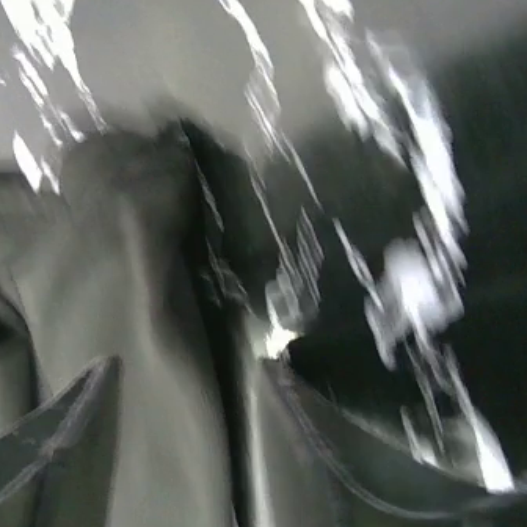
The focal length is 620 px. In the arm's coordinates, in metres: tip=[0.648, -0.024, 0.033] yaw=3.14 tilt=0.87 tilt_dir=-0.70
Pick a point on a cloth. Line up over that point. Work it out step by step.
Cloth: pixel (157, 297)
Going straight down, the gripper lands at: (225, 347)
Error right in the picture ≈ -0.014 m
Error up in the picture ≈ 0.014 m
Picture right, in the arm's axes = (cos(yaw), sin(yaw)) = (cos(3.14), sin(3.14)) = (-1.000, 0.002)
Picture up, in the arm's axes = (-sin(yaw), cos(yaw)) = (-0.002, -1.000)
Move = error right · picture right + error up · picture up = -0.014 · (-1.000, 0.002) + 0.014 · (-0.002, -1.000) = (0.014, -0.014) m
Target = tip + move = (0.648, -0.024) + (0.014, -0.014) = (0.662, -0.038) m
Distance to move = √(0.014² + (-0.014)²) = 0.01980 m
Lined up before the move (within 0.02 m)? 0.01980 < 0.02, so yes
